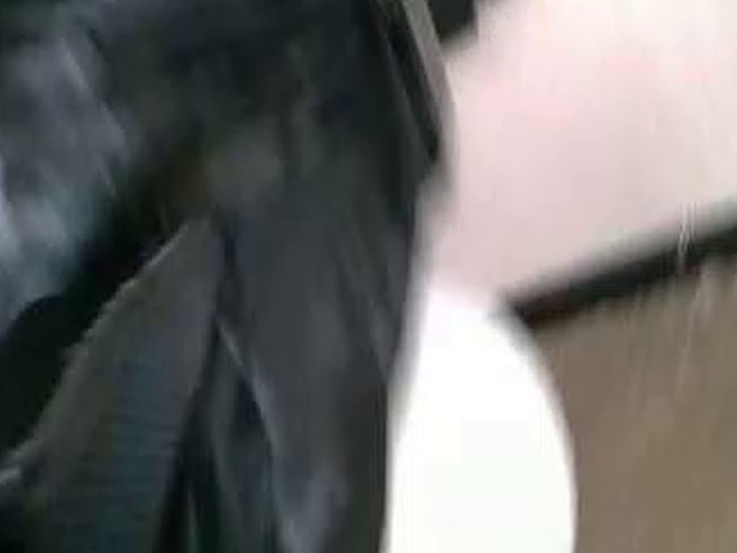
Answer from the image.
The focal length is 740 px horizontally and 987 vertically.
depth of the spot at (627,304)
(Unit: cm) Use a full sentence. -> The camera sees the spot at (627,304) at a depth of 66.7cm.
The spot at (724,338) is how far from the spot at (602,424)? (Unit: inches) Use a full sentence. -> The distance of the spot at (602,424) from the spot at (724,338) is about 4.7in.
